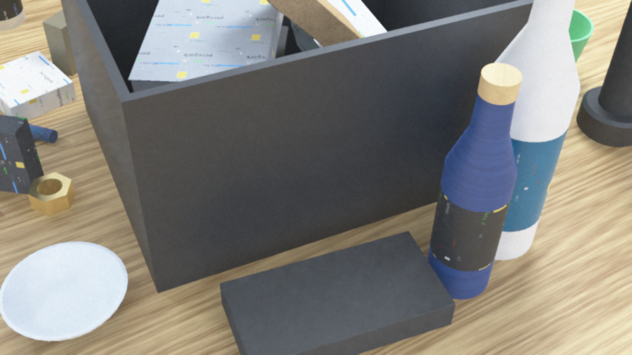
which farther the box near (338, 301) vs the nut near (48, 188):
The nut
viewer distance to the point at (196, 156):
62 centimetres
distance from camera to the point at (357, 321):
65 centimetres
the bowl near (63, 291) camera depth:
70 centimetres
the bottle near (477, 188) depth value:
61 centimetres
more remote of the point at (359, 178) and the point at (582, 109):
The point at (582, 109)
